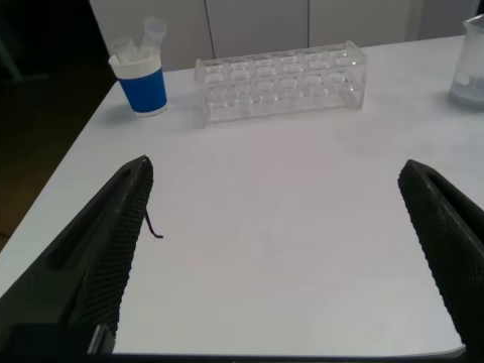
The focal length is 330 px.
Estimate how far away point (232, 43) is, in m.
1.329
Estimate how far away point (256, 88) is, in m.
0.465
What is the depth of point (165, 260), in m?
0.307
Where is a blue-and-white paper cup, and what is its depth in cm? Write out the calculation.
Location: (140, 76)
Edges: (135, 62), (143, 115)
Apparent size = √((143 − 135)² + (115 − 62)²) = 54 px
Real size ≈ 8.4 cm
Depth = focal length × real size ÷ apparent size = 330 × 8.4 ÷ 54 = 51.3 cm
